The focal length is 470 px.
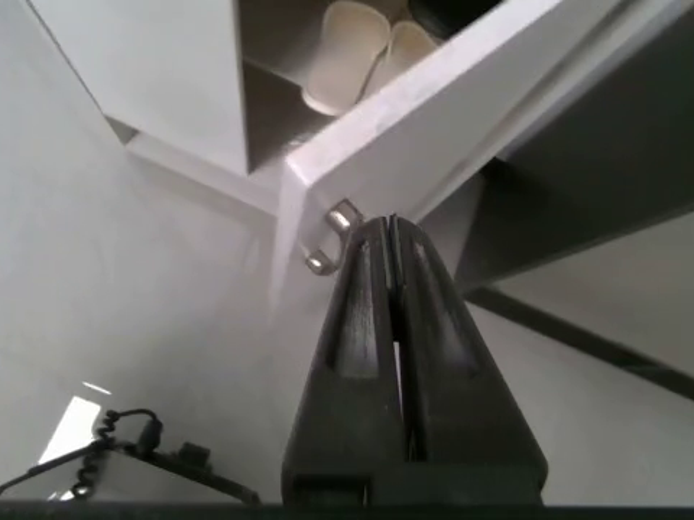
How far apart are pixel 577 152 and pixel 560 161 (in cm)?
4.2

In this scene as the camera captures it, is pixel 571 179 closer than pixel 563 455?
Yes

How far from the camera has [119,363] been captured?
0.95m

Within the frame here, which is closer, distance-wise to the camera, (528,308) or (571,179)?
(571,179)

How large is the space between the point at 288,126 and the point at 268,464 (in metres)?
0.67

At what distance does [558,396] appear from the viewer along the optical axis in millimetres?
1062

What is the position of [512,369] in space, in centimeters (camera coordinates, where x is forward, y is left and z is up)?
(105.3, -36.8, -24.3)

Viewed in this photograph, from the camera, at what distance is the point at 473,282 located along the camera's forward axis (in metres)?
0.87

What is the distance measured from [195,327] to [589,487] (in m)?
0.93

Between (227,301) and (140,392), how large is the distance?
0.24m

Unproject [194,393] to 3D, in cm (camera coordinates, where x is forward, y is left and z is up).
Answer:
(96.2, 30.7, -26.9)

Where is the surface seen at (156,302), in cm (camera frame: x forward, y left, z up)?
(97.4, 38.7, -8.6)

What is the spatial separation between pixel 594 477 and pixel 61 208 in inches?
50.34

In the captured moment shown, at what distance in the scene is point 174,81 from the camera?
631 mm

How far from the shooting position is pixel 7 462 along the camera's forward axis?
89.8 centimetres

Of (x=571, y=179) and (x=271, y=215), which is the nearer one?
(x=571, y=179)

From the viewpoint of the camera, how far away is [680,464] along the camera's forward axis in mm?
1081

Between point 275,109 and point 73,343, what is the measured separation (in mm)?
604

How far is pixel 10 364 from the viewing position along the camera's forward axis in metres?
0.92

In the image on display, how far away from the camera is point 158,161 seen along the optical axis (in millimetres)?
986

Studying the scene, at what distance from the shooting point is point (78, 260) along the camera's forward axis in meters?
0.96
